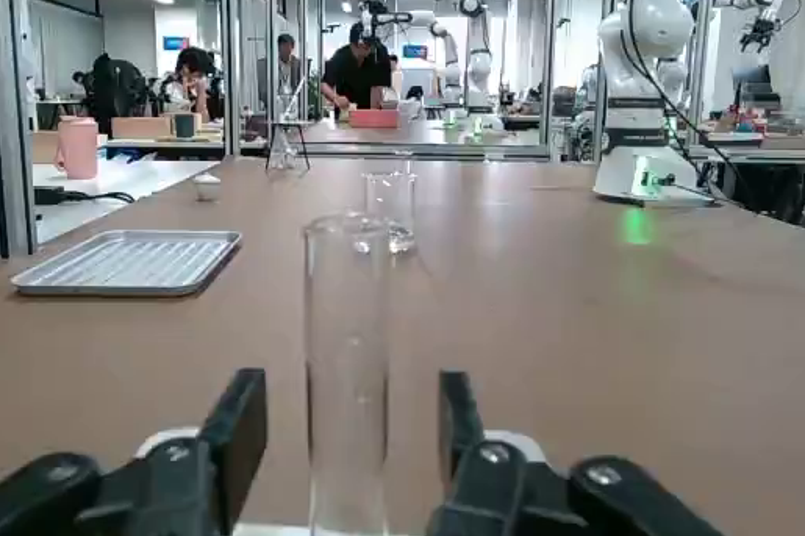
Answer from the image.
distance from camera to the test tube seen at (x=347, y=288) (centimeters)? 13.2cm
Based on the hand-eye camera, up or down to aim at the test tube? up
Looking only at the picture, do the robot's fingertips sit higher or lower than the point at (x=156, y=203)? lower
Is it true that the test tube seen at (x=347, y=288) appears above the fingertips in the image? yes
